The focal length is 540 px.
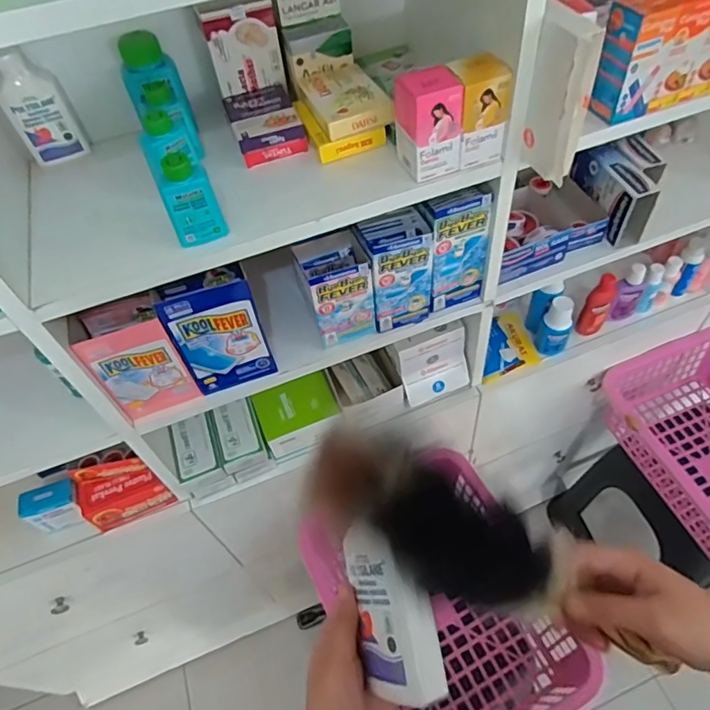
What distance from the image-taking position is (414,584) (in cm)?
36.1

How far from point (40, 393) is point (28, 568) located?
0.28m

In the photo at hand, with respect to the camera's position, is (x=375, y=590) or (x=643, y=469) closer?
(x=375, y=590)

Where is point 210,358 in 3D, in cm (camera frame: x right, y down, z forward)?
(-16.7, 0.4, 62.6)

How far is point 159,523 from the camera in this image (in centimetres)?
97.7

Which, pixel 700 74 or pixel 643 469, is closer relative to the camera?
pixel 700 74

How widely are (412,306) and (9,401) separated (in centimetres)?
60.8

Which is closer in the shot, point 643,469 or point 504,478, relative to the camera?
point 643,469

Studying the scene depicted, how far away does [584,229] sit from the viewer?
0.74 metres

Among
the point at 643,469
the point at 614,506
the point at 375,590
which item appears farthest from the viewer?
the point at 614,506

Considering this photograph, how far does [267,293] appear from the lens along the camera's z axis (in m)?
0.76

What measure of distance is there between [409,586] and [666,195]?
88.4cm

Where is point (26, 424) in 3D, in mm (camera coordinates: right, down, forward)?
(-493, 104, 825)

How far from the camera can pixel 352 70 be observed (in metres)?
0.59

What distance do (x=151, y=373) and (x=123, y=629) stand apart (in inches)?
29.85

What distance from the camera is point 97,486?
0.78m

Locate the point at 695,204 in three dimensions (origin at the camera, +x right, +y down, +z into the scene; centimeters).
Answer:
(58.6, -25.9, 89.8)

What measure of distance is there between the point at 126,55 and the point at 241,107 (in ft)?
0.40

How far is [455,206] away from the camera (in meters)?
0.59

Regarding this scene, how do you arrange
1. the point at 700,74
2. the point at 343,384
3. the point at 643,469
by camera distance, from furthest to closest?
1. the point at 643,469
2. the point at 343,384
3. the point at 700,74

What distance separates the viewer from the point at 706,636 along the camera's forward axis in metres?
0.35

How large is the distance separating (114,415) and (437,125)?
1.564ft

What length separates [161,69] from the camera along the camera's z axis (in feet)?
1.89
